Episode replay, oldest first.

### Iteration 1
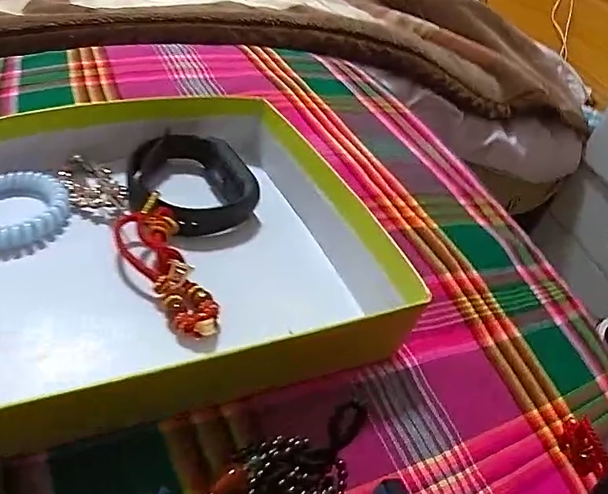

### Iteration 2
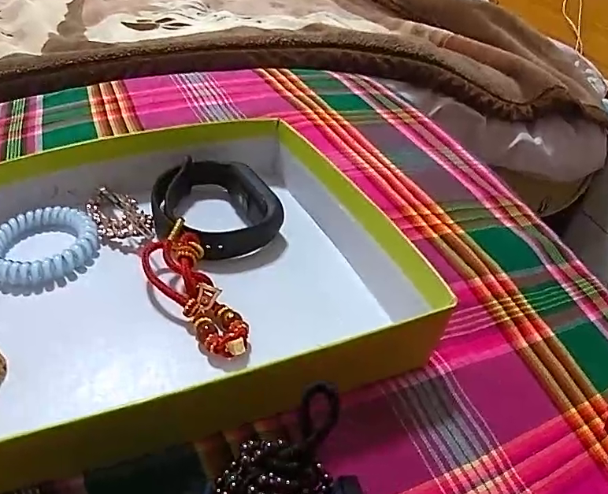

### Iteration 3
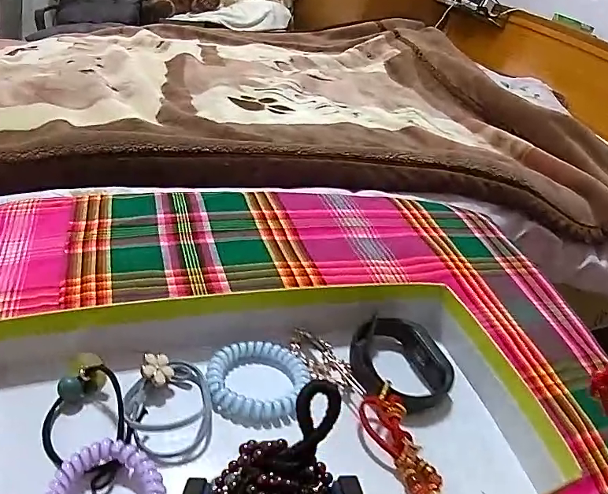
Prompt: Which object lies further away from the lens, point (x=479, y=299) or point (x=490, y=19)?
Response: point (x=490, y=19)

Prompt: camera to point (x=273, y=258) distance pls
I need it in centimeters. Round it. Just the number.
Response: 35

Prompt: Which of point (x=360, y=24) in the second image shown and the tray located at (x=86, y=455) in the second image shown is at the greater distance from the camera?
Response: point (x=360, y=24) in the second image shown

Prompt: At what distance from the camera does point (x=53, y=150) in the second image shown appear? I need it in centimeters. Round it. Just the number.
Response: 21

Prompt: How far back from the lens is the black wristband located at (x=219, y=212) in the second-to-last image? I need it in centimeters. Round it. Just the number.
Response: 24

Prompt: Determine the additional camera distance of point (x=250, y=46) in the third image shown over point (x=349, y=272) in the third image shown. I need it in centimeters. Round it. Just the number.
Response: 120

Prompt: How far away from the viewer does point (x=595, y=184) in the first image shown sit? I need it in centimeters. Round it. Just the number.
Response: 83

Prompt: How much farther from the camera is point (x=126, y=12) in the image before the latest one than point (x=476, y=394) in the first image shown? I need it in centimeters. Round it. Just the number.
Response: 73

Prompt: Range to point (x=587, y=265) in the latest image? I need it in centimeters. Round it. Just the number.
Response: 72

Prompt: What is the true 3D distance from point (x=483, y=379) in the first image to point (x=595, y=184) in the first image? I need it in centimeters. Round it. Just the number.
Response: 83

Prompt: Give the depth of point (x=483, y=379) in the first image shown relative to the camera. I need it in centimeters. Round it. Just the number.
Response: 19

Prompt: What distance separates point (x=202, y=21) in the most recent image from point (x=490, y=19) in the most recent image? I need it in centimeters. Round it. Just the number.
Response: 128

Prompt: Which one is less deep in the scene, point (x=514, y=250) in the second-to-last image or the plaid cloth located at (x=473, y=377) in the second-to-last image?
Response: plaid cloth located at (x=473, y=377) in the second-to-last image

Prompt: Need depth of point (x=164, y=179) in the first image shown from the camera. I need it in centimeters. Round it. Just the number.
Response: 23

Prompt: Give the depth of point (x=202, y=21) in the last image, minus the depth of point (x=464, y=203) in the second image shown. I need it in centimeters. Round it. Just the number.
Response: 184

